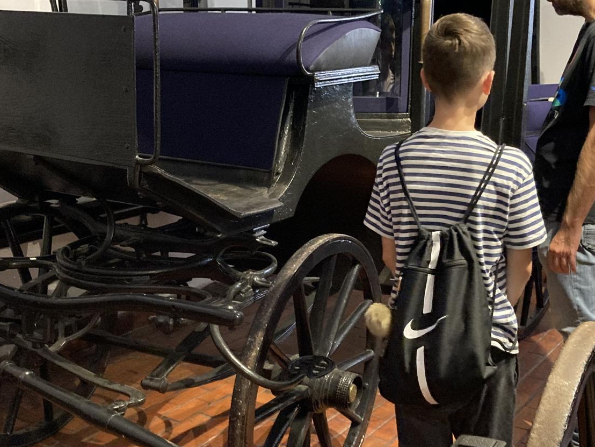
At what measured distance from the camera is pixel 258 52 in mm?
2634

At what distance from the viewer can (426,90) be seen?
11.4 ft

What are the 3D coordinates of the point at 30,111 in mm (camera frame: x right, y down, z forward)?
(-777, -327, 2455)

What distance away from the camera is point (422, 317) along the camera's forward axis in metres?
1.76

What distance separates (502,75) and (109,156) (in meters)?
2.07

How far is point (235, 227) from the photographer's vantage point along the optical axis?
2467mm

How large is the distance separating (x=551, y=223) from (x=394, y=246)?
3.14 feet

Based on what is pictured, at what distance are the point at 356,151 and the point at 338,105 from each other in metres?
0.21

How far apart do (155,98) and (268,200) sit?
1.83 ft

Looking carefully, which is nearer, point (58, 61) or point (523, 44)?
point (58, 61)

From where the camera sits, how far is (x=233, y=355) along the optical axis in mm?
2185

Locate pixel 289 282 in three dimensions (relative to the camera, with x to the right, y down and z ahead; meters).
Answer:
(-0.02, 0.17, 2.38)

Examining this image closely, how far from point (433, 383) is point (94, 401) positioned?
2.25 m

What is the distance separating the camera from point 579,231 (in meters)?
2.64

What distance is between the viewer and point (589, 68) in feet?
8.37

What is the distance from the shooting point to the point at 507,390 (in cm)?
198

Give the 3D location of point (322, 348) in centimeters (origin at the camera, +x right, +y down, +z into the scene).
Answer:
(8, 41, 275)

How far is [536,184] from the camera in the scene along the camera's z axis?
280 cm

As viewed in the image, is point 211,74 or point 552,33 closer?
point 211,74

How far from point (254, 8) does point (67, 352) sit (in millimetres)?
2002

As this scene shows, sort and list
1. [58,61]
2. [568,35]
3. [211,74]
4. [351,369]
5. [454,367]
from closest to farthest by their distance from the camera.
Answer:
[454,367], [58,61], [211,74], [351,369], [568,35]

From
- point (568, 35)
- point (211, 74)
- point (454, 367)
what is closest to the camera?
point (454, 367)

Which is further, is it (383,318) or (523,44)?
(523,44)
